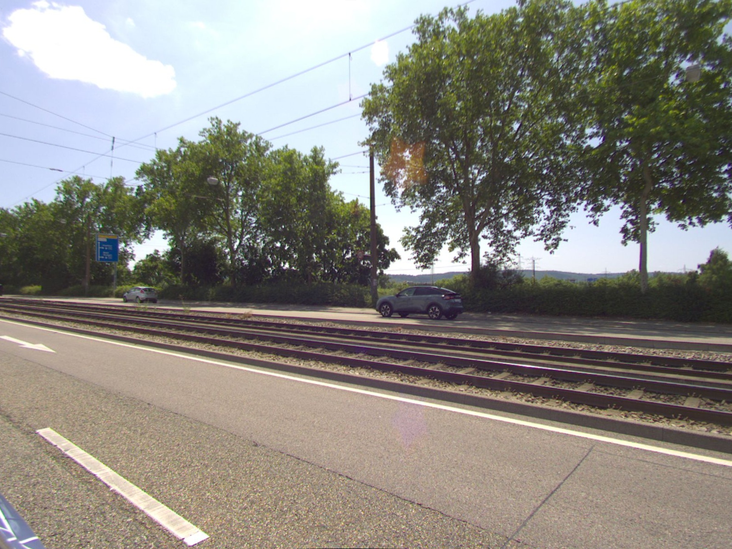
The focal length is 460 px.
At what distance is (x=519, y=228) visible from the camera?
29867 millimetres

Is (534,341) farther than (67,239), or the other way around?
(67,239)

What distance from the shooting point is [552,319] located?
74.7 ft

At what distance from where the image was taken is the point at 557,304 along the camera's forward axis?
24.0 metres

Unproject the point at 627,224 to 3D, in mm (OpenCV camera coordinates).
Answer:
(14816, -2739, 26332)

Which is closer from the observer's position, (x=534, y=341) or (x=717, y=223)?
(x=534, y=341)

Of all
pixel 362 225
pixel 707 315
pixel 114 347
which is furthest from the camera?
pixel 362 225

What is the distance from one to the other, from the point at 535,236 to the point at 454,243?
22.0 ft

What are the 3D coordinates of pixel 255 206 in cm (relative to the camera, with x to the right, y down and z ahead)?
(-934, -565, 3844)

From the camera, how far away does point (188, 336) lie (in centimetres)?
1450

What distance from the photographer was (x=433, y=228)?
29781 mm

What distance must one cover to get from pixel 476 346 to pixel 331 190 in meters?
29.7

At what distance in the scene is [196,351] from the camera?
9587 mm

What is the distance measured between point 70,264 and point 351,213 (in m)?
49.6

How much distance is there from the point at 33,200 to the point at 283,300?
46337 mm

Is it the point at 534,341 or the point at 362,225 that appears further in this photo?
the point at 362,225

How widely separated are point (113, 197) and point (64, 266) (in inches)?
579

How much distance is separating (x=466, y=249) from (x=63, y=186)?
61.6m

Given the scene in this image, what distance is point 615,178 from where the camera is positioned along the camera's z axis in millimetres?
21923

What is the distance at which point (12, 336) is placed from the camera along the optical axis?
1385 centimetres

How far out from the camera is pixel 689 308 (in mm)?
20645

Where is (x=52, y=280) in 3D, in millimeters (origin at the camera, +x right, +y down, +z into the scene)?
(-49773, 943, 71191)

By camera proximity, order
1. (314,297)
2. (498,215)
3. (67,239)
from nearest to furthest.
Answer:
(498,215) < (314,297) < (67,239)
